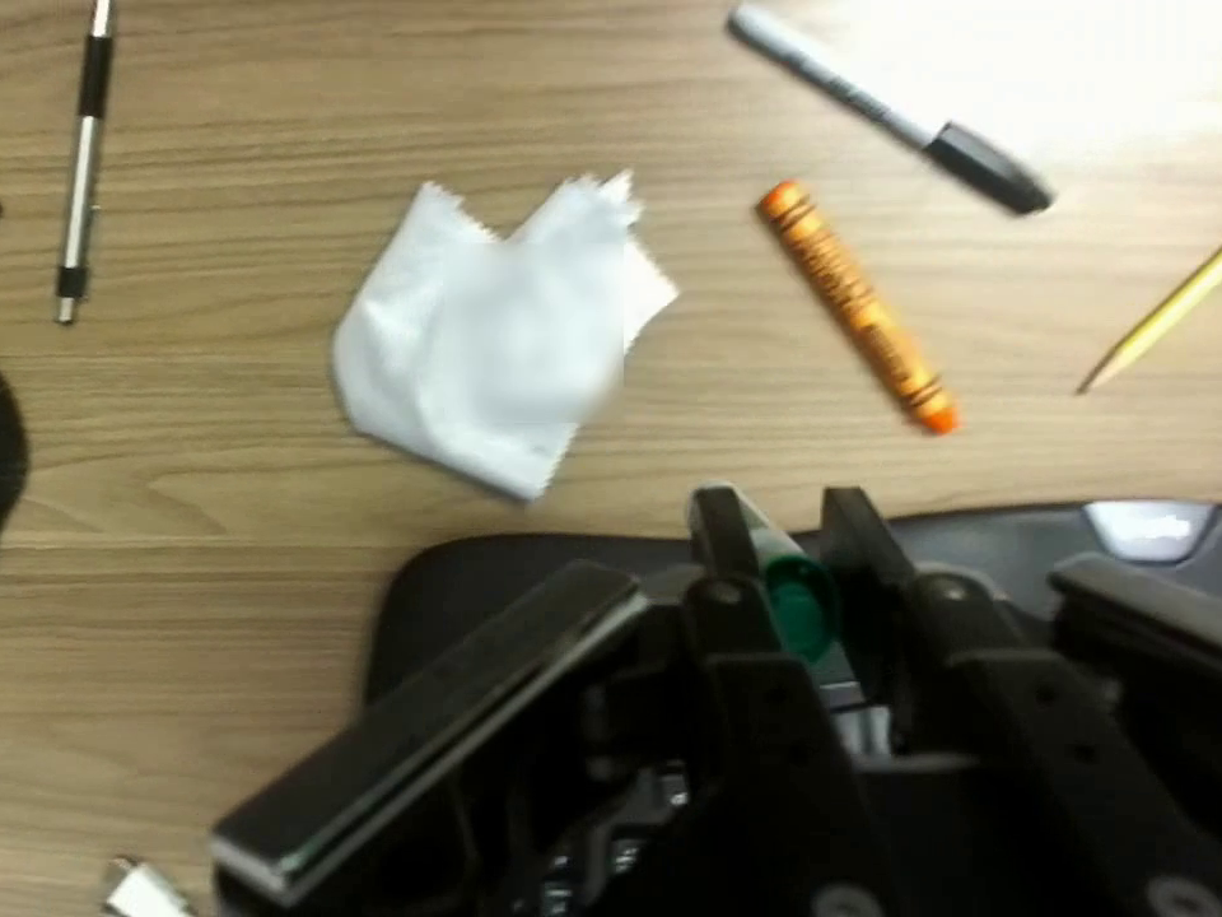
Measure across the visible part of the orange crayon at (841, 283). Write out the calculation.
Real size ≈ 12.1 cm
Opposite edges: (774, 190), (949, 431)
Size in the image = √((949 - 774)² + (431 - 190)²) = 298 px
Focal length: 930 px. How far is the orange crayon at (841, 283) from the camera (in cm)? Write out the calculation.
Distance = focal length · real size / size in the image = 930 · 12.1 / 298 = 37.8 cm
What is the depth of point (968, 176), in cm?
36.5
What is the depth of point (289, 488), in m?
0.41
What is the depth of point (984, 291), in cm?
37.6
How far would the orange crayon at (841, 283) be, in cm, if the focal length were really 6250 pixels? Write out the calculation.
Distance = focal length · real size / size in the image = 6250 · 12.1 / 298 = 253.8 cm
